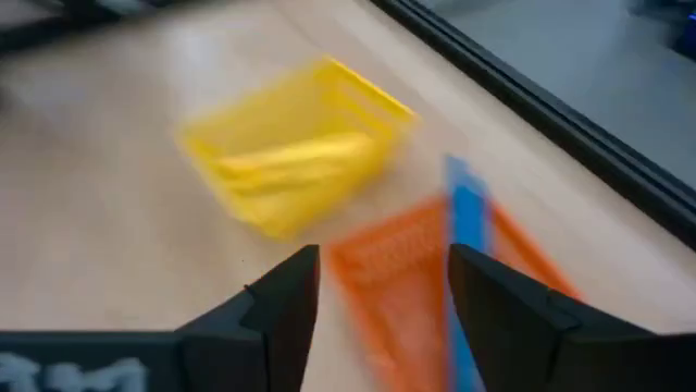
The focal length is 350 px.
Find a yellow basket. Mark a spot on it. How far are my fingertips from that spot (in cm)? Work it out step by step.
Where the fingertips would meet: at (383, 257), depth ~ 10.9 cm
Yellow basket: at (322, 102), depth ~ 33.5 cm
Ahead = object depth - fingertip depth = 33.5 - 10.9 = 22.6 cm
Right of the fingertips ~ -3.7 cm
Down from the fingertips ~ -10.9 cm
Distance = sqrt(ahead**2 + right**2 + down**2) = sqrt(22.6**2 + (-3.7)**2 + (-10.9)**2) = 25.4 cm
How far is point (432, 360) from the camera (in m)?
0.217
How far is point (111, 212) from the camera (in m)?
0.298
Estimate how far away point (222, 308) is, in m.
0.065
